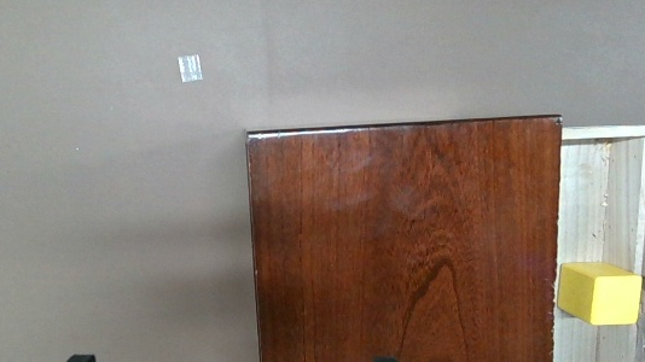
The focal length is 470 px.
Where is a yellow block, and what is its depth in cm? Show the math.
Location: (597, 291)
Edge pixels: (599, 263), (599, 323)
Apparent size = 323 - 263 = 60 px
Actual size ≈ 6.1 cm
Distance from the camera = focal length * actual size / apparent size = 470 * 6.1 / 60 = 47.8 cm
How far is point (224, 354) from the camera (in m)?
0.607
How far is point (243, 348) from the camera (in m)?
0.607
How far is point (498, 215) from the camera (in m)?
0.384
